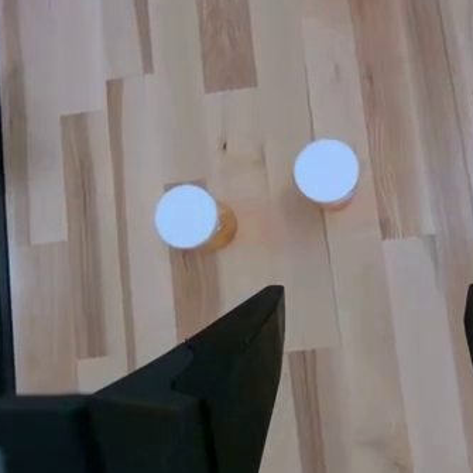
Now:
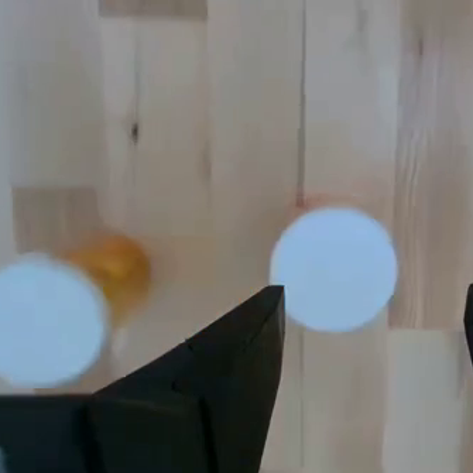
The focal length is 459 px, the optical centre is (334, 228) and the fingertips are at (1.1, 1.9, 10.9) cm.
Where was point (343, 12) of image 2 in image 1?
[327, 66]
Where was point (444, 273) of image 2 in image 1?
[410, 200]
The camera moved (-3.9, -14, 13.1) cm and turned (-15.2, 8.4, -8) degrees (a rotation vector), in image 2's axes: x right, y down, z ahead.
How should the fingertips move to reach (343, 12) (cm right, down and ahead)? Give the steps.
Match in image 1: (327, 66)
Lens distortion: small
Without the rotation = (327, 66) rotated by (15.2, -8.4, 8) degrees = (289, -96)
Parallax in y = -96 − 12 = -108 px
Pixels from centre = -96 − 228 = -324 px
Depth = (focal length × move down − pixels from centre × move ahead) ÷ parallax = (459 × (-14) − (-324) × 13.1) ÷ (-108) = (-6426 − (-4244.4)) ÷ (-108) = -2181.6 ÷ (-108) = 20.2 cm
Right of the camera = (x − centre x) × depth ÷ focal length = (343 − 334) × 20.2 ÷ 459 = 0.4 cm
Down from the camera = (y − centre y) × depth ÷ focal length = (12 − 228) × 20.2 ÷ 459 = -9.5 cm
From the fingertips = (right, down, depth) − fingertips = (0.4, -9.5, 20.2) − (1.1, 1.9, 10.9) = (-0.7, -11.4, 9.3) cm
Is that point where the fingertips would close? no
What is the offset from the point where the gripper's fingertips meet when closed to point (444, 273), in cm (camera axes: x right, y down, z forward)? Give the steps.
Match in image 1: (410, 200)
Lens distortion: small
Without the rotation = (410, 200) rotated by (15.2, -8.4, 8) degrees = (356, 81)
Parallax in y = 81 − 273 = -192 px
Pixels from centre = 81 − 228 = -147 px
Depth = (focal length × move down − pixels from centre × move ahead) ÷ parallax = (459 × (-14) − (-147) × 13.1) ÷ (-192) = (-6426 − (-1925.7)) ÷ (-192) = -4500.3 ÷ (-192) = 23.4 cm
Right of the camera = (x − centre x) × depth ÷ focal length = (444 − 334) × 23.4 ÷ 459 = 5.6 cm
Down from the camera = (y − centre y) × depth ÷ focal length = (273 − 228) × 23.4 ÷ 459 = 2.3 cm
From the fingertips = (right, down, depth) − fingertips = (5.6, 2.3, 23.4) − (1.1, 1.9, 10.9) = (4.5, 0.4, 12.5) cm
Is that point where the fingertips would close? no
